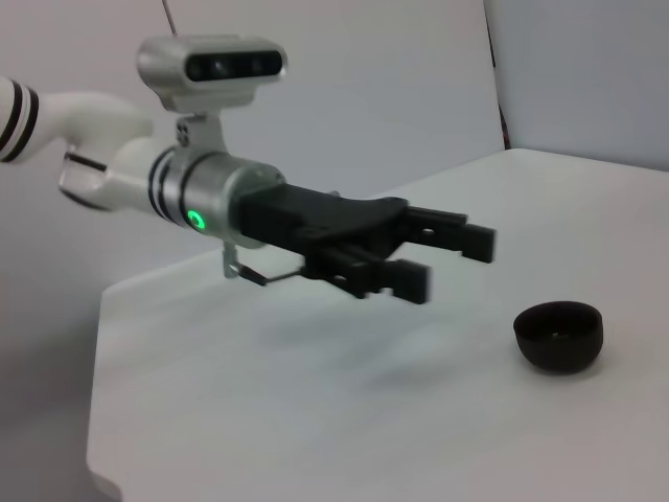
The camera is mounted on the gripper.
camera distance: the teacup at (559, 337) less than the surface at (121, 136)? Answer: Yes.
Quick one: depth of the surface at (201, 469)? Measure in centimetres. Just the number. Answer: 39.1
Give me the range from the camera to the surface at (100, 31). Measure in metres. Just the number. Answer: 0.686
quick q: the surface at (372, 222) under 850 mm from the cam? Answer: Yes.
